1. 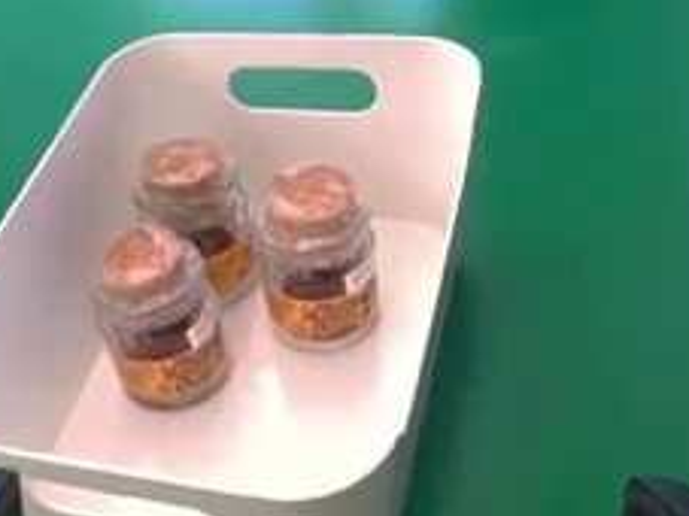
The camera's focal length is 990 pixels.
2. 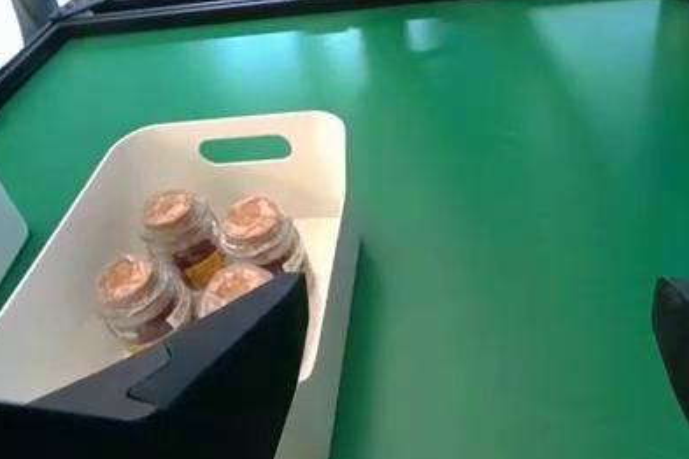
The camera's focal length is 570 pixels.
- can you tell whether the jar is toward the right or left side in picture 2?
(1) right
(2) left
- (2) left
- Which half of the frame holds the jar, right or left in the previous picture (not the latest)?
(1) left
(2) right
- (1) left
